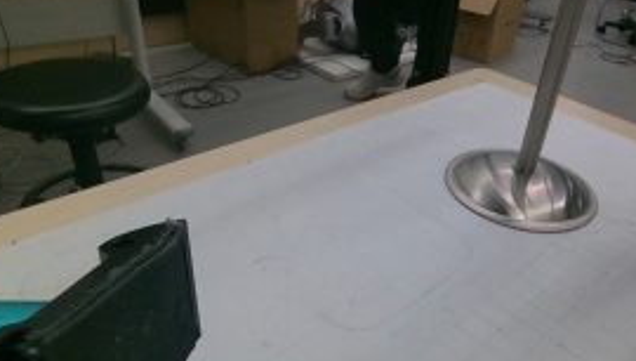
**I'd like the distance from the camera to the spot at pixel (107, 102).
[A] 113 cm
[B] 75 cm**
[A]

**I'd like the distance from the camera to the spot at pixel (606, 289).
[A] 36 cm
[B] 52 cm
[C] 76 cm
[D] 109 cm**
[A]

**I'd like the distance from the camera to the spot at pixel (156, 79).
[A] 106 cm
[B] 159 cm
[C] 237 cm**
[C]

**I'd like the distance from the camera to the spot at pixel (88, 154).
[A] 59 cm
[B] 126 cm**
[B]

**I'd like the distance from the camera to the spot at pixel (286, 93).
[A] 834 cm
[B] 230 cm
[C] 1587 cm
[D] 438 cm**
[B]

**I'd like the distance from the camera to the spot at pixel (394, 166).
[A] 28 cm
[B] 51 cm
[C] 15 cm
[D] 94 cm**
[B]

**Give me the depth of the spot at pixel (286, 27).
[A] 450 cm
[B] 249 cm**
[B]

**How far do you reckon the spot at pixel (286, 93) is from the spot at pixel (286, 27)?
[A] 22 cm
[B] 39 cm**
[B]

